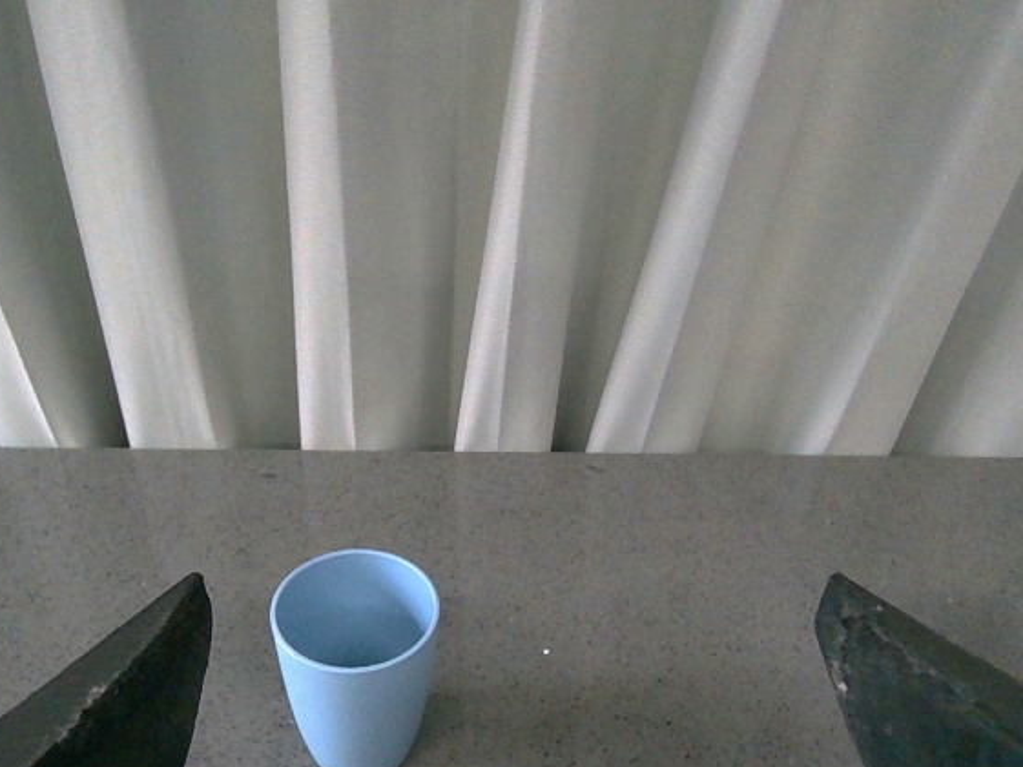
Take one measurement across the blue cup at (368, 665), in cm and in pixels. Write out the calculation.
Physical size: about 6.7 cm
Opposite edges: (281, 665), (433, 665)
Size in the image = 433 - 281 = 152 px
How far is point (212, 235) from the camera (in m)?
0.548
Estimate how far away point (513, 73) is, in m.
0.448
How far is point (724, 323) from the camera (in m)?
0.573
